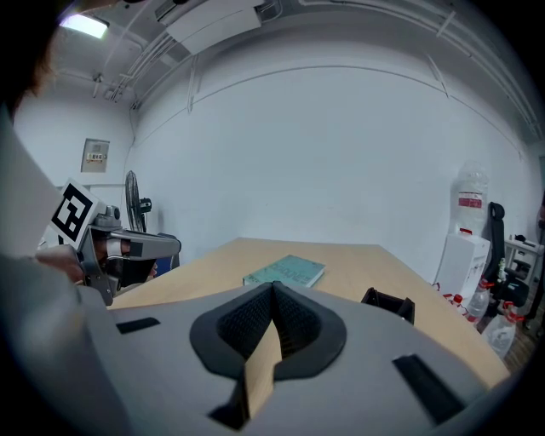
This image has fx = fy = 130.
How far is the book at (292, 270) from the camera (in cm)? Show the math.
True size ≈ 23.6 cm
Endpoints: (256, 270), (324, 271)
Apparent size = √((324 − 256)² + (271 − 270)²) = 68 px
Depth = focal length × true size / apparent size = 130 × 23.6 / 68 = 45.1 cm
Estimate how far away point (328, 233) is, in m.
0.786
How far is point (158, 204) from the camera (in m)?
1.256
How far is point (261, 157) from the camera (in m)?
0.847
